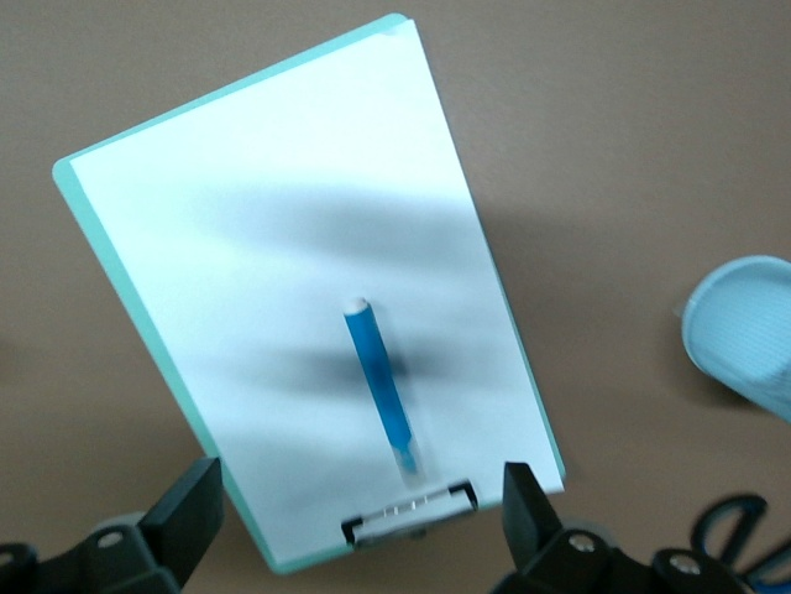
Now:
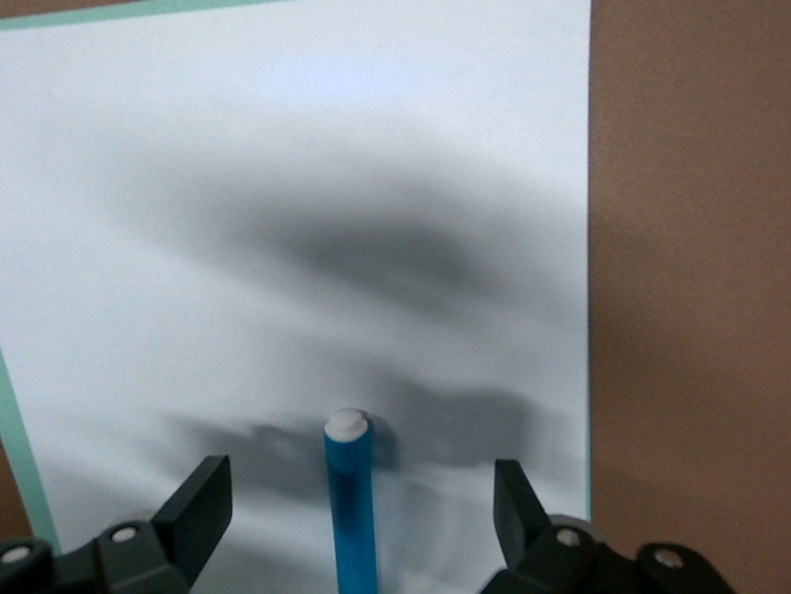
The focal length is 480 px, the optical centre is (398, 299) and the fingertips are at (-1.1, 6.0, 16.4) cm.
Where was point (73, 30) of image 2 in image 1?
[149, 132]
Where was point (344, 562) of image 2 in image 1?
[383, 404]
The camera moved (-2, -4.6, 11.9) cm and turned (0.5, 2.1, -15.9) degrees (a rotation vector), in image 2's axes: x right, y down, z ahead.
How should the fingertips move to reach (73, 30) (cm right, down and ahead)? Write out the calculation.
Same point in image 1: (149, 132)
Lens distortion: small
With the camera's turn undone = (149, 132) rotated by (-0.5, -2.1, 15.9) degrees = (183, 69)
Shift in x = 183 - 73 = 110 px
Pixels from centre = 183 - 398 = -215 px
Depth = (focal length * move right - pixels from centre * move ahead) / shift = (480 * (-2) - (-215) * 11.9) / 110 = (-960 - (-2558.5)) / 110 = 1598.5 / 110 = 14.5 cm
Right of the camera = (x - centre x) * depth / focal length = (73 - 398) * 14.5 / 480 = -9.8 cm
Down from the camera = (y - centre y) * depth / focal length = (30 - 299) * 14.5 / 480 = -8.1 cm
Offset = (right, down, depth) - fingertips = (-9.8, -8.1, 14.5) - (-1.1, 6.0, 16.4) = (-8.7, -14.1, -1.9) cm
Between the fingers? no
